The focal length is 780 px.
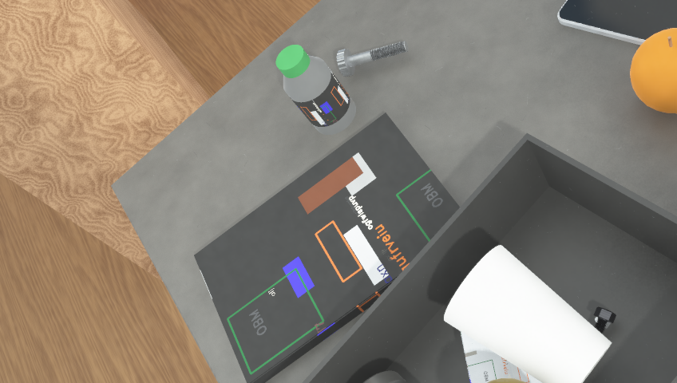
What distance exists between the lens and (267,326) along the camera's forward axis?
698 mm

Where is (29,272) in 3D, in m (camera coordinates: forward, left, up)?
(2.102, 0.835, -0.219)

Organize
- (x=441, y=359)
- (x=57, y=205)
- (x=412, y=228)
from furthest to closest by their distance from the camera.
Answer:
1. (x=57, y=205)
2. (x=412, y=228)
3. (x=441, y=359)

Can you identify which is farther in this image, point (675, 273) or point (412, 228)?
point (412, 228)

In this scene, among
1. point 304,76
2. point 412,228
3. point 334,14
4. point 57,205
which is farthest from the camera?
point 57,205

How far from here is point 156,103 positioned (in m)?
1.53

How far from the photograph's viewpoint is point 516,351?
20.25 inches

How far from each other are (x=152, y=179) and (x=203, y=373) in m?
0.89

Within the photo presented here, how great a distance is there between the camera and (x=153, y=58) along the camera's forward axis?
147.3 centimetres

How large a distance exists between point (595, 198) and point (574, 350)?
14.0 cm

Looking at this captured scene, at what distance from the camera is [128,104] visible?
59.18 inches

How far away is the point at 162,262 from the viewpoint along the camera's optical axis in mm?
815

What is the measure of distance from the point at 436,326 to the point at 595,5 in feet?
1.10

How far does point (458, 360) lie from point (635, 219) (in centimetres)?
17.2

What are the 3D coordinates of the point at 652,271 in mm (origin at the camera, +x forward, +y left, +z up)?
(579, -233, -60)

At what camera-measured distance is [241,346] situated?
0.70 meters

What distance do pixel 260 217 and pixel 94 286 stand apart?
1.33 metres

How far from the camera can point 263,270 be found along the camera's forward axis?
73.3cm

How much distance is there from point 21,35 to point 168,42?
3.446ft

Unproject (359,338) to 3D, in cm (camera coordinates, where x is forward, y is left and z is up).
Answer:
(59.0, -1.6, -11.1)

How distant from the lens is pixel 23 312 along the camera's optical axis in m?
2.03

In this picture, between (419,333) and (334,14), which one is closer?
(419,333)

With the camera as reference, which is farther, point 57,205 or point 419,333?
point 57,205
